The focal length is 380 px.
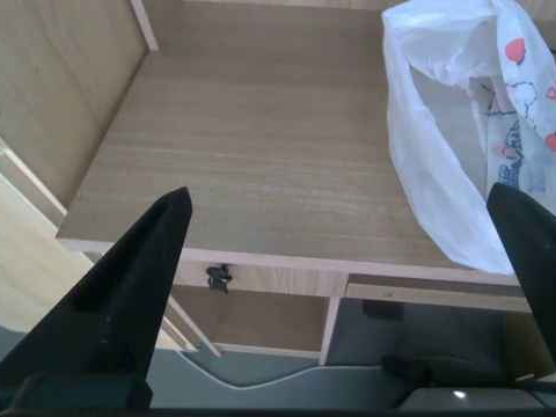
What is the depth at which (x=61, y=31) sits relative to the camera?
437 mm

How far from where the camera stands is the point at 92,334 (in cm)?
7.6

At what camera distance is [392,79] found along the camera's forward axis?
1.338ft

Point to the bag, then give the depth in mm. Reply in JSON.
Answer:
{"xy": [472, 127], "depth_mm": 493}

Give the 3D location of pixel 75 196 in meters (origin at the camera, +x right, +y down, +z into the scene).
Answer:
(-0.231, -0.013, 0.455)

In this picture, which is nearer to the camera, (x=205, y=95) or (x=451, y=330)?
(x=205, y=95)

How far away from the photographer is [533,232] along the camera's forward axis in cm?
9.6

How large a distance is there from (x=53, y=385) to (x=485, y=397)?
1137mm

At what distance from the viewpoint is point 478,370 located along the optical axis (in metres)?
0.99

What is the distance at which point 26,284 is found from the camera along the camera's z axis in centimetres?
68.2

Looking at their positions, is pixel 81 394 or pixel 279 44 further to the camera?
pixel 279 44

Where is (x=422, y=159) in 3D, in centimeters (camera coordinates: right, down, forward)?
(13.9, -4.7, 36.4)

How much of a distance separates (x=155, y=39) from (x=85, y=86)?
0.526ft

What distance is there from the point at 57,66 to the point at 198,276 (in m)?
0.28

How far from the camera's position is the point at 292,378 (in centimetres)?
100.7

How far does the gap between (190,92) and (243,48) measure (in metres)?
0.12

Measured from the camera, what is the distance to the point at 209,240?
0.41 m

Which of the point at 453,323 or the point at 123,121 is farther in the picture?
the point at 453,323
